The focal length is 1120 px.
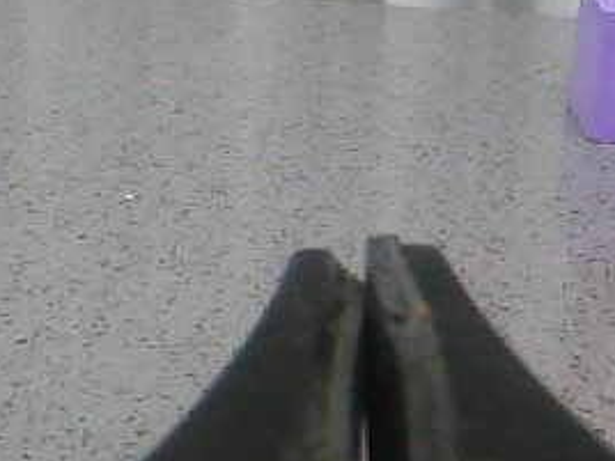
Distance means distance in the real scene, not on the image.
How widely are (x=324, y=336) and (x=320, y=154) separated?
35.6cm

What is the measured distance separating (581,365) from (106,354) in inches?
5.17

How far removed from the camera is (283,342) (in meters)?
0.10

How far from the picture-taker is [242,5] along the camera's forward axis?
2.190ft

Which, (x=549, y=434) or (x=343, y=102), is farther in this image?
(x=343, y=102)

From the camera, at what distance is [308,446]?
0.268 ft

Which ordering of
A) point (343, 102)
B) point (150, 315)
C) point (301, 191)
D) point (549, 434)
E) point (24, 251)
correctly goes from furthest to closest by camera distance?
point (343, 102) > point (301, 191) > point (24, 251) > point (150, 315) > point (549, 434)

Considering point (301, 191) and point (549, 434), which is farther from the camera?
point (301, 191)

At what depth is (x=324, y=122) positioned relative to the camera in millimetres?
490

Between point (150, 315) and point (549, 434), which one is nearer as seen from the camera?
point (549, 434)

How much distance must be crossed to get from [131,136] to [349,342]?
36.7 cm

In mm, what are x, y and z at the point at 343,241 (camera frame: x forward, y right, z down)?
(386, 12, 4)

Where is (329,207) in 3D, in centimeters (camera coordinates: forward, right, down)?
(40.9, 0.8, -0.8)

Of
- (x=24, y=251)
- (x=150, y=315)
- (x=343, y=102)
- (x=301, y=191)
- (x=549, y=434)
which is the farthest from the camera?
(x=343, y=102)

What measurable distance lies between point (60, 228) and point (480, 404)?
31.3cm

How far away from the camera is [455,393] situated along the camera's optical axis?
0.09m

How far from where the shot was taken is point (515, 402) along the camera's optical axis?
8.7 cm

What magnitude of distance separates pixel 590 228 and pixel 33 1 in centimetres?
38.1

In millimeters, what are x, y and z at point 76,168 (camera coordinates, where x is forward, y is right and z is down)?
(431, -87, -24)

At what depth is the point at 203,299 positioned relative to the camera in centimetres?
34.6

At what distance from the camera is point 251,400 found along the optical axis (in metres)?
0.09

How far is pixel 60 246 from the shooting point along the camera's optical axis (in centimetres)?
37.3

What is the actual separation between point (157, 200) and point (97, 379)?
11.4 centimetres
